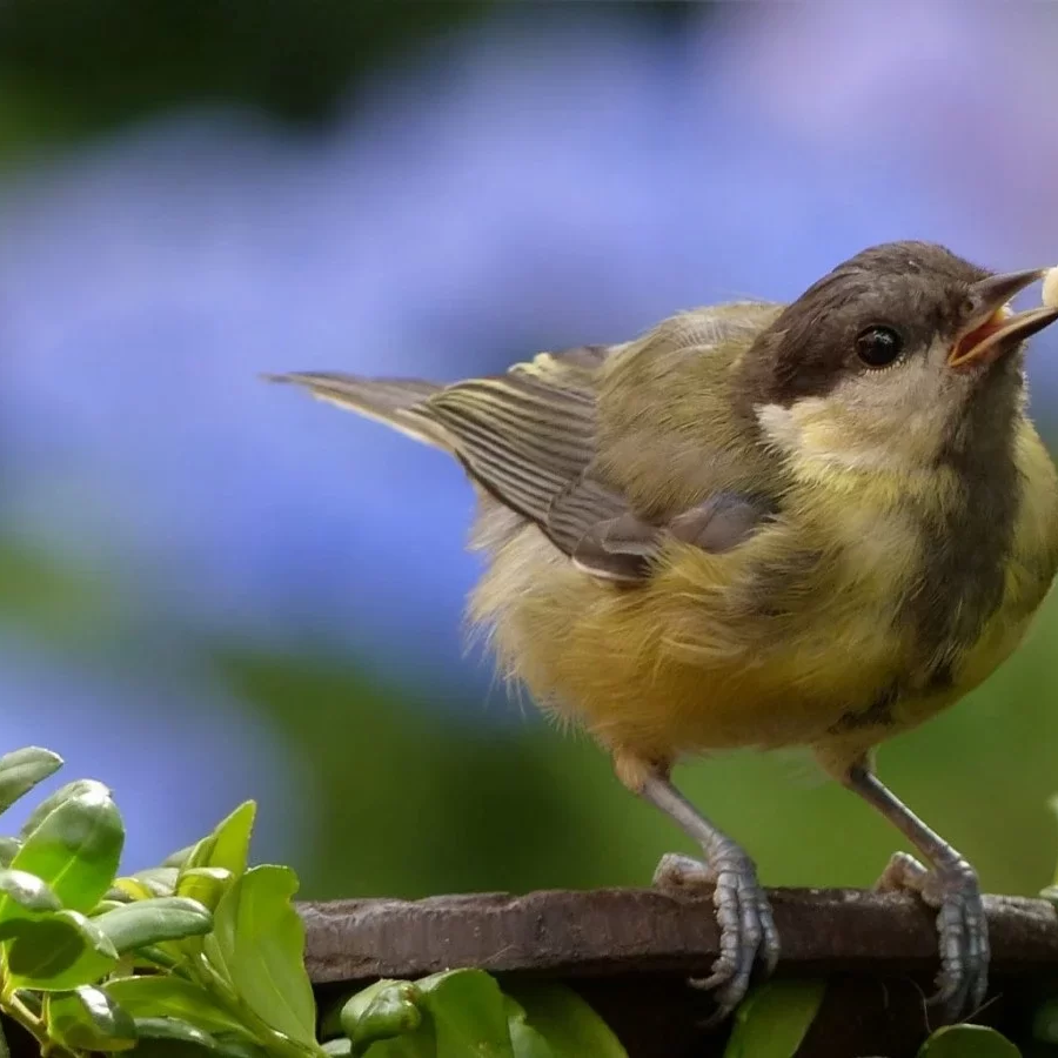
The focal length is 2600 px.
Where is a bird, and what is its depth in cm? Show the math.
Pixel: (768, 548)
Edge pixels: (677, 313), (953, 1018)
Apparent size = √((953 − 677)² + (1018 − 313)²) = 757 px
Actual size ≈ 10.2 cm
Depth = focal length × actual size / apparent size = 2600 × 10.2 / 757 = 35.0 cm
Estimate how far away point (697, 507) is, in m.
0.360
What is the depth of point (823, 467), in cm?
35.5
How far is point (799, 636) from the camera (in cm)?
33.6
